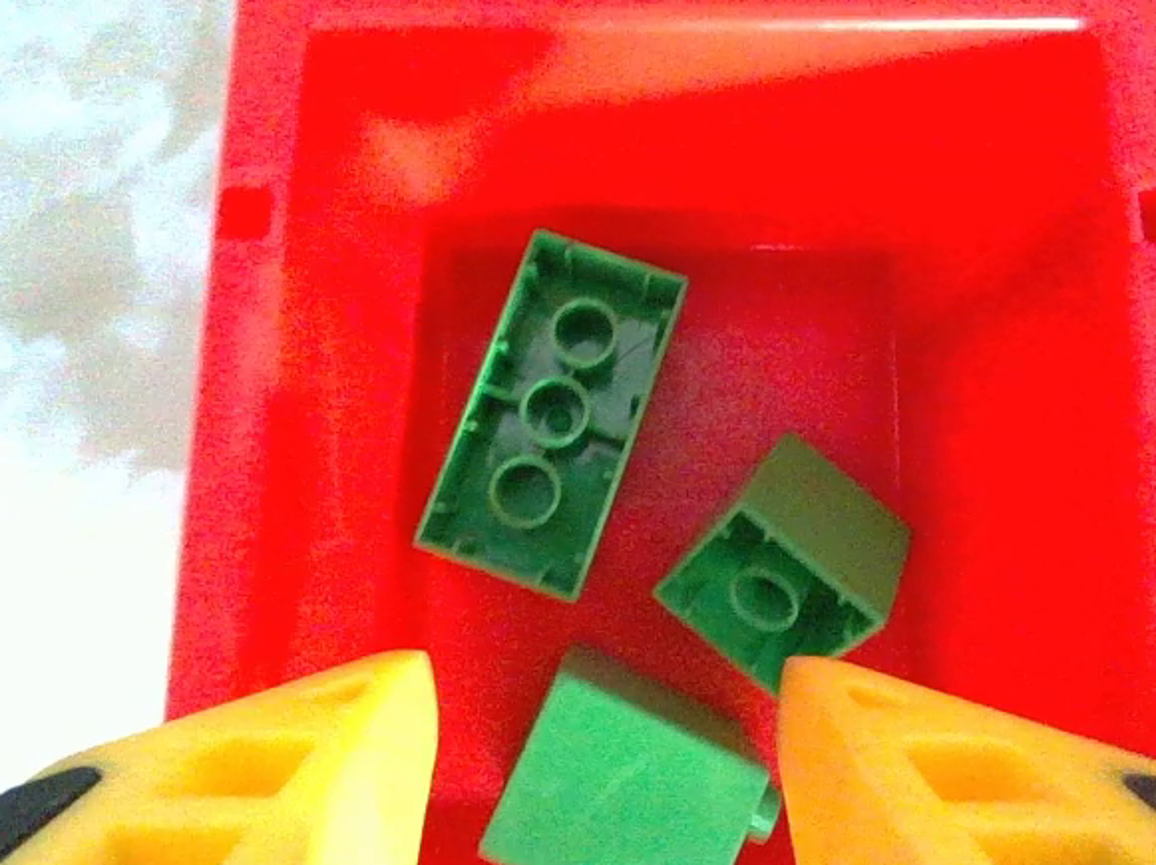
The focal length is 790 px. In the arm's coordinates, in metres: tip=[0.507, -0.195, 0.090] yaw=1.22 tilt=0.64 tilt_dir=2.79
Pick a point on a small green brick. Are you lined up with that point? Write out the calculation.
Small green brick: pixel (790, 561)
Going straight down, the gripper lands at: (603, 641)
Error right in the picture ≈ 0.034 m
Error up in the picture ≈ 0.016 m
Picture right, in the arm's axes = (cos(yaw), sin(yaw)) = (cos(1.22), sin(1.22)) = (0.344, 0.939)
Picture up, in the arm's axes = (-sin(yaw), cos(yaw)) = (-0.939, 0.344)
Move = error right × picture right + error up × picture up = 0.034 × (0.344, 0.939) + 0.016 × (-0.939, 0.344) = (-0.003, 0.037) m
Goal = tip + move = (0.507, -0.195) + (-0.003, 0.037) = (0.504, -0.158) m
Distance to move = √((-0.003)² + 0.037²) = 0.037 m
Lined up (within 0.02 m)? 0.037 ≥ 0.02, so no
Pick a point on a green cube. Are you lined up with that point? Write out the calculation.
Green cube: pixel (623, 790)
Going straight down, the gripper lands at: (603, 641)
Error right in the picture ≈ 0.003 m
Error up in the picture ≈ -0.021 m
Picture right, in the arm's axes = (cos(yaw), sin(yaw)) = (cos(1.22), sin(1.22)) = (0.344, 0.939)
Picture up, in the arm's axes = (-sin(yaw), cos(yaw)) = (-0.939, 0.344)
Move = error right × picture right + error up × picture up = 0.003 × (0.344, 0.939) + (-0.021) × (-0.939, 0.344) = (0.021, -0.004) m
Goal = tip + move = (0.507, -0.195) + (0.021, -0.004) = (0.528, -0.199) m
Distance to move = √(0.021² + (-0.004)²) = 0.021 m
Lined up (within 0.02 m)? 0.021 ≥ 0.02, so no
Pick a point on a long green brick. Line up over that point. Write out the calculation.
Long green brick: pixel (556, 412)
Going straight down, the gripper lands at: (603, 641)
Error right in the picture ≈ -0.009 m
Error up in the picture ≈ 0.043 m
Picture right, in the arm's axes = (cos(yaw), sin(yaw)) = (cos(1.22), sin(1.22)) = (0.344, 0.939)
Picture up, in the arm's axes = (-sin(yaw), cos(yaw)) = (-0.939, 0.344)
Move = error right × picture right + error up × picture up = -0.009 × (0.344, 0.939) + 0.043 × (-0.939, 0.344) = (-0.043, 0.006) m
Goal = tip + move = (0.507, -0.195) + (-0.043, 0.006) = (0.464, -0.189) m
Distance to move = √((-0.043)² + 0.006²) = 0.043 m
Lined up before moving (within 0.02 m)? 0.043 ≥ 0.02, so no
